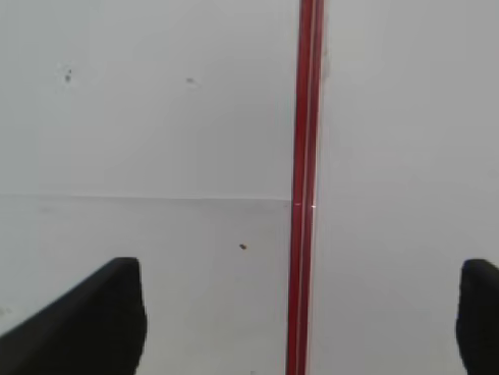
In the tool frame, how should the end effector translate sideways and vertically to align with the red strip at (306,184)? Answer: Right: 3 mm, down: 24 mm.
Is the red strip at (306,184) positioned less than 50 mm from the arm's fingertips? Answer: No.
